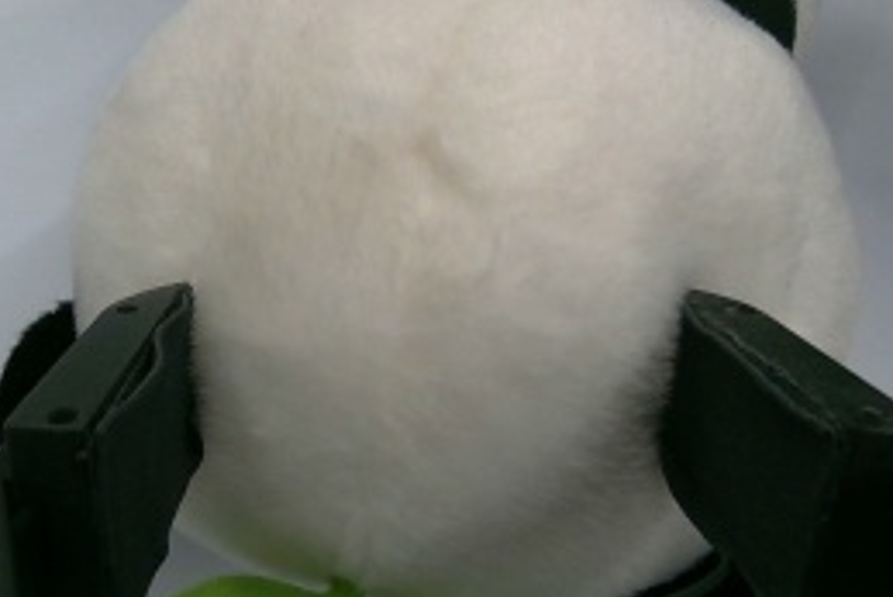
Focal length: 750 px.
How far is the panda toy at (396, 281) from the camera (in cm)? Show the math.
True span ≈ 11.5 cm
Opposite edges: (77, 281), (853, 281)
Span in pixels = 853 - 77 = 776 px
Distance from the camera = focal length × true span / span in pixels = 750 × 11.5 / 776 = 11.1 cm
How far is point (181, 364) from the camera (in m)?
0.092
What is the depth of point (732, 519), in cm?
7.8
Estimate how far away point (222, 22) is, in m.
0.103
